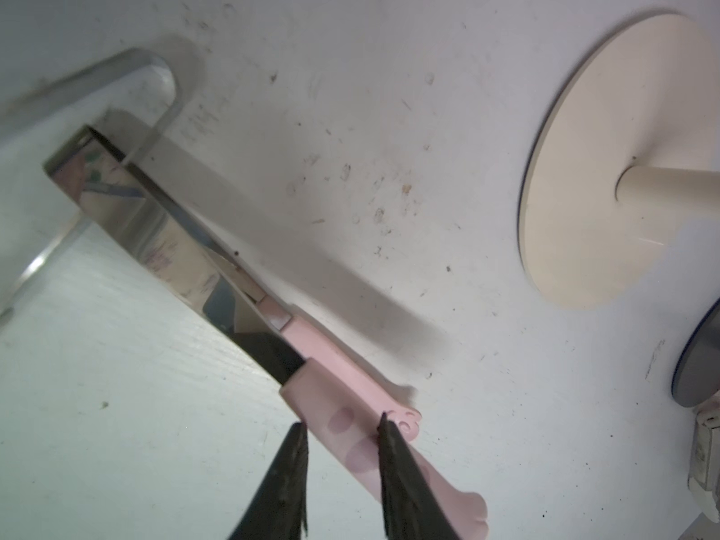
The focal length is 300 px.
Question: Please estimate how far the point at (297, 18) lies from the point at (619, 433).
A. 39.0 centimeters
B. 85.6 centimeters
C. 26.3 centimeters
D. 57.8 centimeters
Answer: A

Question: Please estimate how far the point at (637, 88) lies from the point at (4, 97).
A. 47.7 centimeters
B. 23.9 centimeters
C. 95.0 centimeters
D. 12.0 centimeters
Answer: B

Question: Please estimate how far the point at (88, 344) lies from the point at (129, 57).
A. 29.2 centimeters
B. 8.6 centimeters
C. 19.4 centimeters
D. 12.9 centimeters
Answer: B

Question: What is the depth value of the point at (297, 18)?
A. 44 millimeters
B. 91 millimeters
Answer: B

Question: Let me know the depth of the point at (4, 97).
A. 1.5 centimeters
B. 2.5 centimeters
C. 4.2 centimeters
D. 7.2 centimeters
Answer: D

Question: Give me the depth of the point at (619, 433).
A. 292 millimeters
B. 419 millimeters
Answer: A

